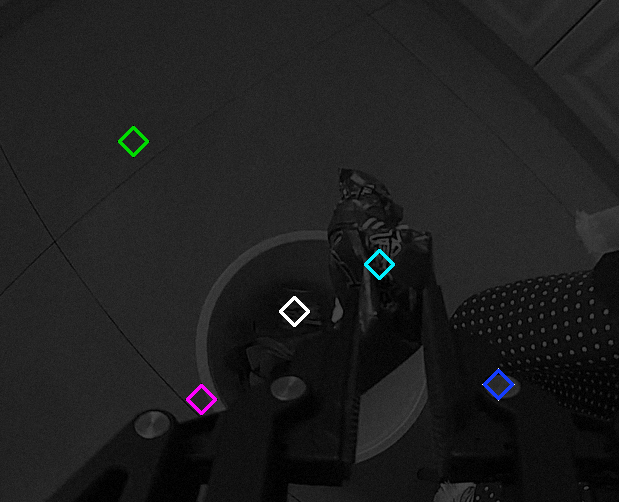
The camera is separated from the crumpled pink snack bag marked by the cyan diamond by 5.0 in.
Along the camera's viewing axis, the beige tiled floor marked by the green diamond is 28.1 in out.
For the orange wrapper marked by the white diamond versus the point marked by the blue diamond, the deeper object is the orange wrapper marked by the white diamond.
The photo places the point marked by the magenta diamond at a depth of 25.1 in.
